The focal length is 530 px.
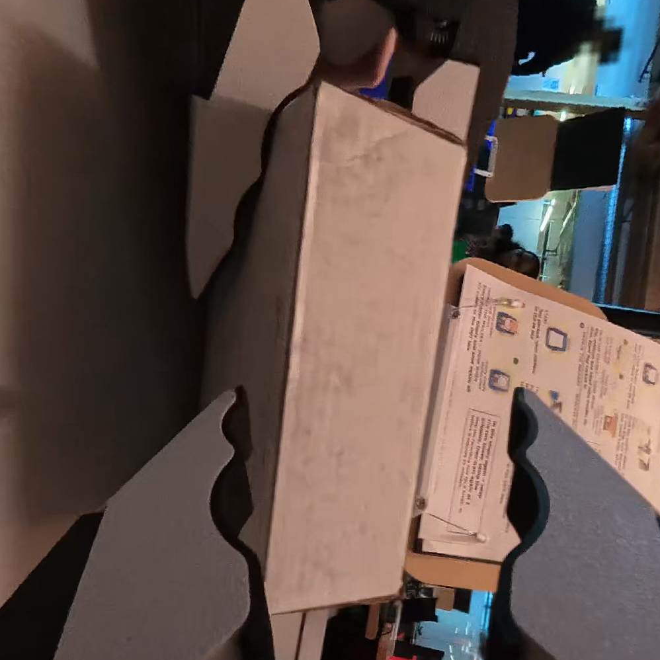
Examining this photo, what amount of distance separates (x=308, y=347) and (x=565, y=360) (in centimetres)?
50.7

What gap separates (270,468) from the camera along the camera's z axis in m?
0.155

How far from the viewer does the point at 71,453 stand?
0.547 ft

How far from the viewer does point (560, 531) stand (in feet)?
0.256

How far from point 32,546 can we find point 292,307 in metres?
0.102

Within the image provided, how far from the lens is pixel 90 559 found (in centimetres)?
7.9

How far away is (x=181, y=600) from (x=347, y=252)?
10.9 cm

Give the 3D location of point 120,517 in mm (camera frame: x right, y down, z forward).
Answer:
(-35, 31, 87)

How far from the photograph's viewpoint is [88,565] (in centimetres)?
7.8

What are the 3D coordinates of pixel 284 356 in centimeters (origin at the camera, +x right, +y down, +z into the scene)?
(-1.3, 0.9, 15.4)

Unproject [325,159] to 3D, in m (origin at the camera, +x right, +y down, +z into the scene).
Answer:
(0.000, -0.043, 0.155)

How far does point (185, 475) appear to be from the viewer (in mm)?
97

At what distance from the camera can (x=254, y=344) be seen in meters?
0.179

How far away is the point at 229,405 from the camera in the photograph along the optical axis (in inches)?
4.70

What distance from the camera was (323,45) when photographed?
8.57 inches
